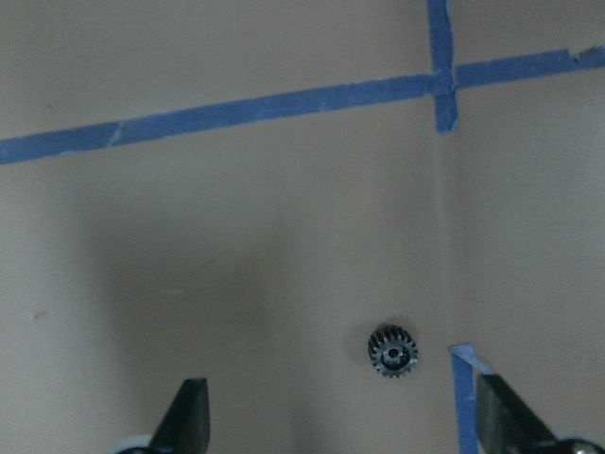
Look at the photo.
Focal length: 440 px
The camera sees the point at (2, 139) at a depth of 7 inches.
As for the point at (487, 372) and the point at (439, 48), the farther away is the point at (487, 372).
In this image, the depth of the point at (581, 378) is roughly 9 inches.
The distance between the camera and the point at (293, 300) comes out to 8 inches.
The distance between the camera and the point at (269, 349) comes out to 8 inches.
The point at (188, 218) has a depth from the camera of 8 inches.
